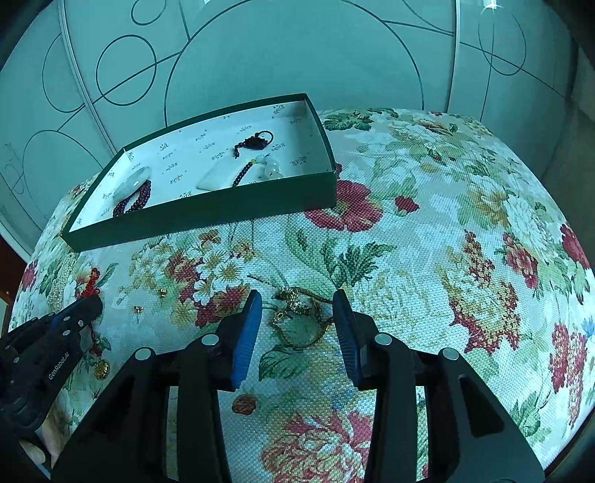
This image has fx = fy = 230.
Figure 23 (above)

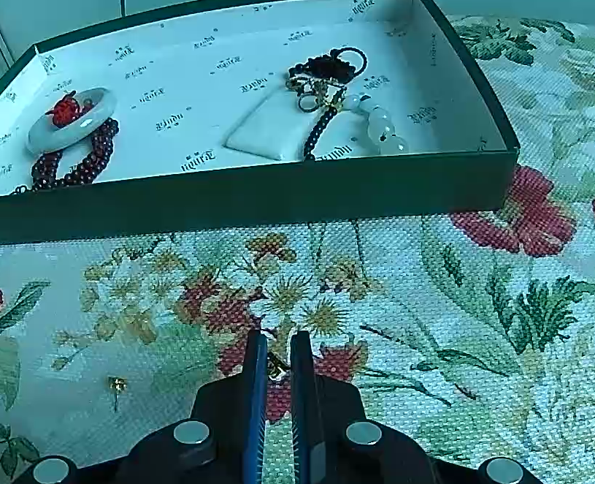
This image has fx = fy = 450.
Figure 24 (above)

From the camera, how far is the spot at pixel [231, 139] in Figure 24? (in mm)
235
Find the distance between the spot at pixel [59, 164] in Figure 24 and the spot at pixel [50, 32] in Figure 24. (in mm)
244
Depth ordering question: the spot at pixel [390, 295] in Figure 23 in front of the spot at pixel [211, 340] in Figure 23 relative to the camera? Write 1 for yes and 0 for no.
0
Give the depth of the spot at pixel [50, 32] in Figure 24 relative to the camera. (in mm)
382
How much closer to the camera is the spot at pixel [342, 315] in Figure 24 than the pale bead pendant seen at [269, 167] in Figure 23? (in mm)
41
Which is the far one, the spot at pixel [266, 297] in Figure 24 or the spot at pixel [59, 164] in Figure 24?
spot at pixel [59, 164] in Figure 24
